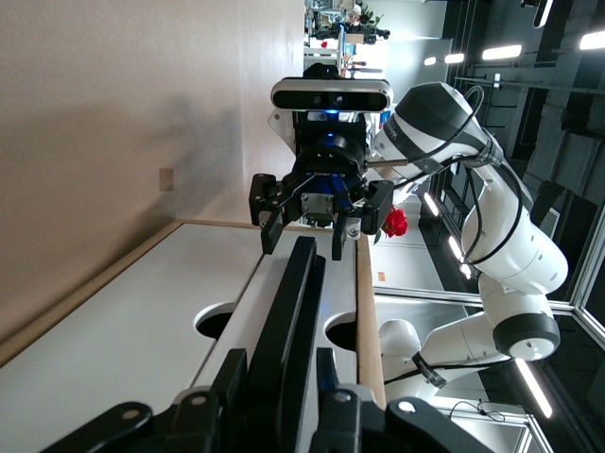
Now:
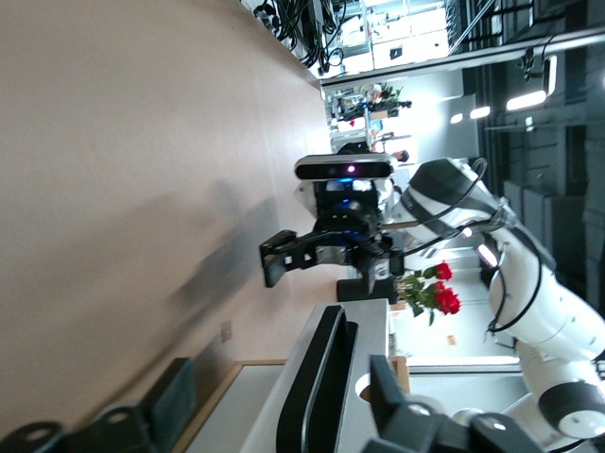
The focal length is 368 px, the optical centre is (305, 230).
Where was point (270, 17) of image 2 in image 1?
out of view
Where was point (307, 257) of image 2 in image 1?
moved
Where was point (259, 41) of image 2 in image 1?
out of view
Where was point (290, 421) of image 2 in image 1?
moved
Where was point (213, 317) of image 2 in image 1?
[151, 155]
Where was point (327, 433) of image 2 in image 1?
moved
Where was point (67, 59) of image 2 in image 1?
out of view
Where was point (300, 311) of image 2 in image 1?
hidden
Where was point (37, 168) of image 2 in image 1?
out of view
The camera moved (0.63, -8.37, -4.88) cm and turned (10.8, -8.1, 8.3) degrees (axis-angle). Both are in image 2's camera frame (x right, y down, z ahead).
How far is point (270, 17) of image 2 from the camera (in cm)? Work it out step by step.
Same point in image 1: out of view, so can't triangulate
Estimated depth ≈ 74.0 cm
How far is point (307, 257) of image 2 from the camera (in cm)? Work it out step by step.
Same point in image 1: it moved, so can't triangulate
Estimated depth ≈ 42.2 cm
